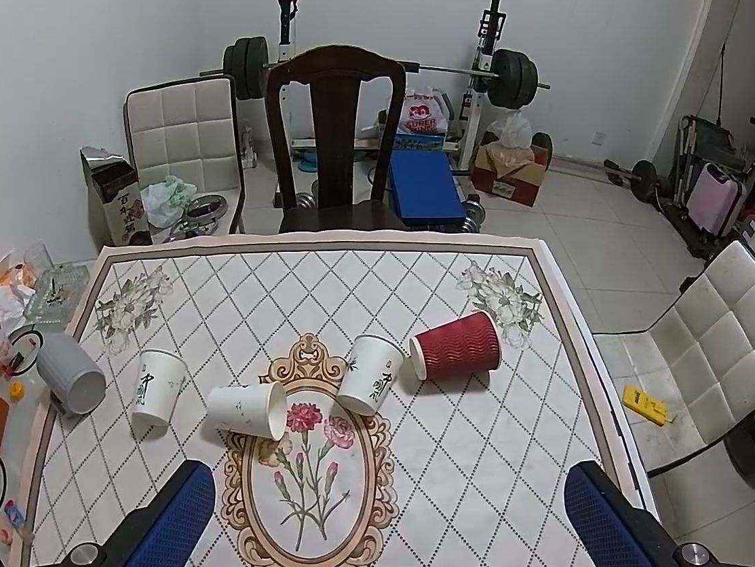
> In a frame centered on the white paper cup located at x=376, y=358 with image x pointing right, is the x coordinate of the smaller white cup located at x=161, y=377 negative or positive?
Negative
> If sunlight bounced off a mirror at the smaller white cup located at x=161, y=377 and landed on the red ribbed cup located at x=466, y=346, which way in the frame would the reflected light travel, left or right?
Right
